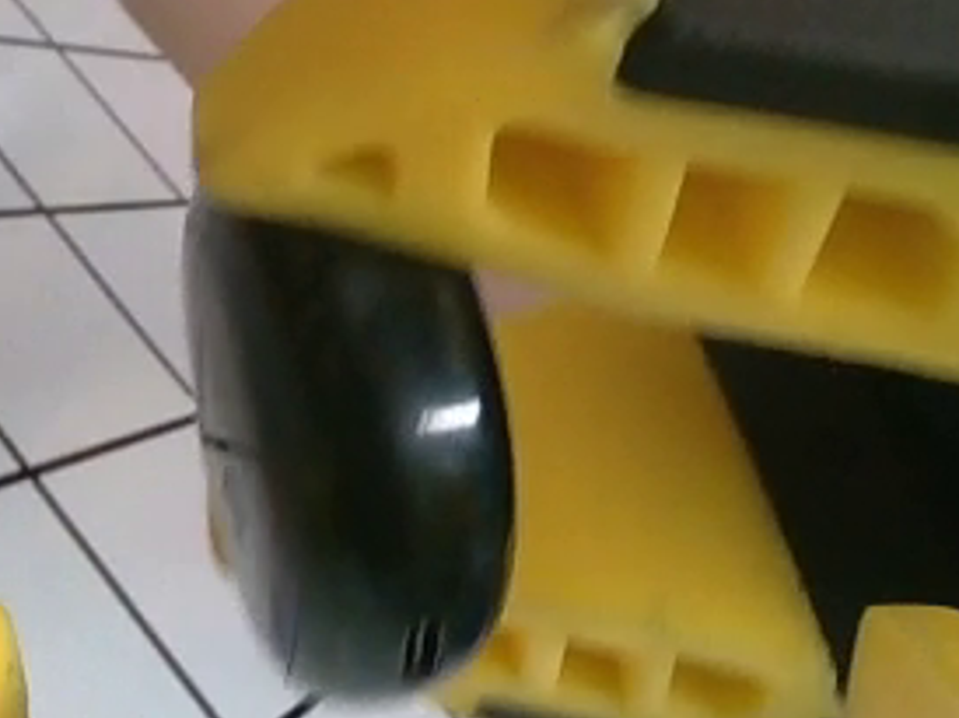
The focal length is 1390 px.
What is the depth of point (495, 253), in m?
0.104
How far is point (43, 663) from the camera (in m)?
0.350
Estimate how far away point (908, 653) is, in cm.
8.5
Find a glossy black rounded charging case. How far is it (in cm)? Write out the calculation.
Position in the image: (358, 453)
Opposite edges: (333, 233), (383, 699)
Apparent span = sqrt((383 - 333)^2 + (699 - 233)^2) = 469 px
True span ≈ 3.7 cm
Distance from the camera = focal length * true span / apparent span = 1390 * 3.7 / 469 = 11.0 cm
